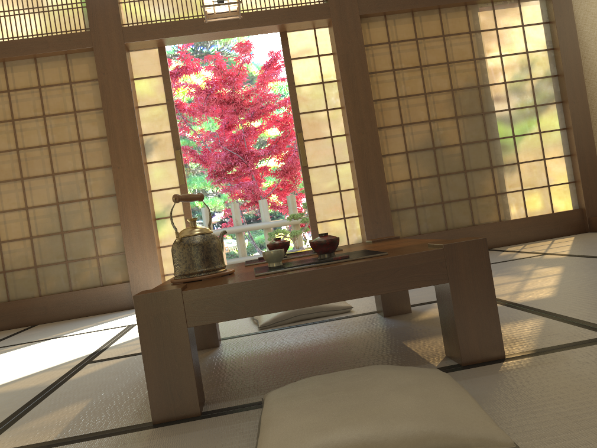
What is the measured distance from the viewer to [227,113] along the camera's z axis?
7.29m

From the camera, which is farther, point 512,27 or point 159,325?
point 512,27

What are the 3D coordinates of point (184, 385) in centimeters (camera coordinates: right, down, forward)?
(-31, 44, 141)

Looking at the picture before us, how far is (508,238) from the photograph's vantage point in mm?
4743

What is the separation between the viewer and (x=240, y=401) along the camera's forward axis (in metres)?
1.49

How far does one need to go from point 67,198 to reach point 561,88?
4.53 m

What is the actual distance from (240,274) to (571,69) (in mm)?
4378

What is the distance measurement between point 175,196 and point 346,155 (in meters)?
3.20

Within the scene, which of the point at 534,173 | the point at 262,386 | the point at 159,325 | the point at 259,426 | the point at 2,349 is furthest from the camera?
the point at 534,173

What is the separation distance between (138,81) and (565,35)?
3.89 m

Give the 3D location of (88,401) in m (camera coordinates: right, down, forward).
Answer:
(-0.70, 0.59, 1.74)

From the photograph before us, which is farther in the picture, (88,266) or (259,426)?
(88,266)

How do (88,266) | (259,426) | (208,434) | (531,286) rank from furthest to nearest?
(88,266), (531,286), (208,434), (259,426)

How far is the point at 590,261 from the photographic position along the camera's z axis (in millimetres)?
3034

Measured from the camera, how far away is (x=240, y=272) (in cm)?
178

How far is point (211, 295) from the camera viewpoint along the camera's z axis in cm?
143

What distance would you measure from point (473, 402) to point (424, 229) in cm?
376

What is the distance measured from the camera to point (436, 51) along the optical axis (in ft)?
15.6

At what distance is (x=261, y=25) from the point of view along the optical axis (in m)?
4.53

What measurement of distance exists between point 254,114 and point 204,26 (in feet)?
10.4

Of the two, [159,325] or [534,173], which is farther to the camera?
[534,173]

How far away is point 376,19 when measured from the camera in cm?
472

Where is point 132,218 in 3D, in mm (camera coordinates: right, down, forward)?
(-1397, -47, 4396)
